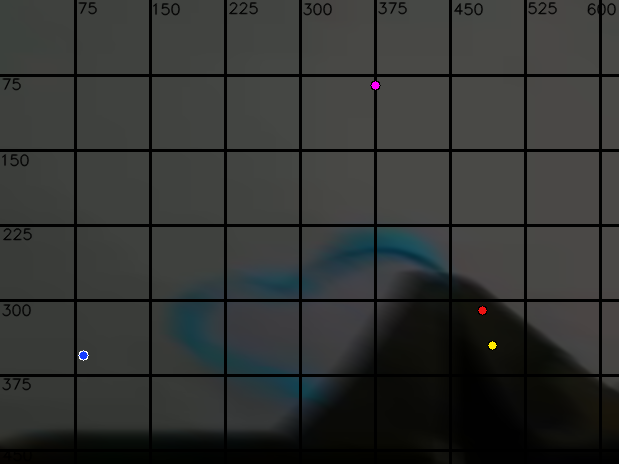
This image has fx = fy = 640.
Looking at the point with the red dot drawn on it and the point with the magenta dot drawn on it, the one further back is the point with the magenta dot drawn on it.
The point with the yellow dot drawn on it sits 76 millimetres from the camera.
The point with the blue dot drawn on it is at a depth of 169 millimetres.
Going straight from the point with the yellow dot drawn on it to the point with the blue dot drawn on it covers 123 millimetres.
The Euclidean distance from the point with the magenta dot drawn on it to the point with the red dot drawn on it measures 120 millimetres.
